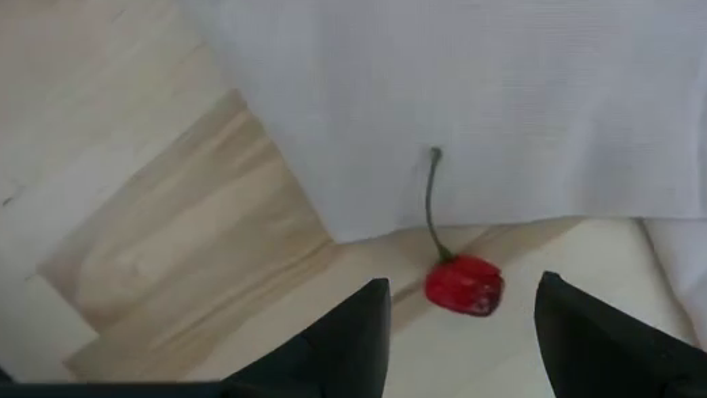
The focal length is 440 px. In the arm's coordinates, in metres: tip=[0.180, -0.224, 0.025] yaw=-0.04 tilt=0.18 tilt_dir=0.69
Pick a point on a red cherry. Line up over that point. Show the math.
Red cherry: at (464, 285)
Going straight down, the gripper lands at: (435, 252)
Gap right in the image ≈ 0.007 m
Gap up in the image ≈ -0.008 m
Image right, in the arm's axes = (cos(yaw), sin(yaw)) = (cos(-0.04), sin(-0.04)) = (0.999, -0.040)
Image up, in the arm's axes = (-sin(yaw), cos(yaw)) = (0.040, 0.999)
Move = gap right × image right + gap up × image up = 0.007 × (0.999, -0.040) + (-0.008) × (0.040, 0.999) = (0.007, -0.008) m
Goal = tip + move = (0.180, -0.224) + (0.007, -0.008) = (0.187, -0.232) m
Distance to move = √(0.007² + (-0.008)²) = 0.011 m
Already lined up (within 0.02 m)? 0.011 < 0.02, so yes
